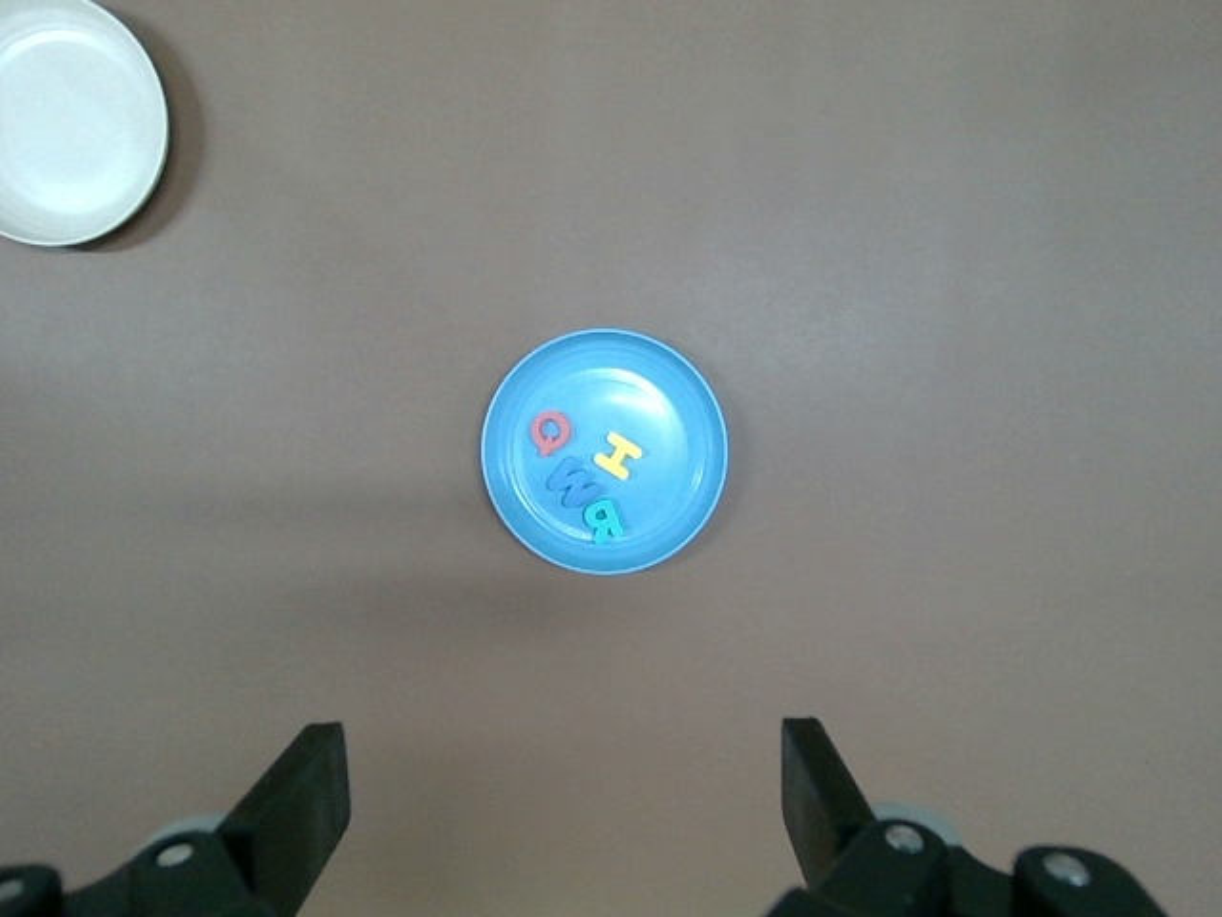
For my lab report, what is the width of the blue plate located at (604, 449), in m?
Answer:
0.198 metres
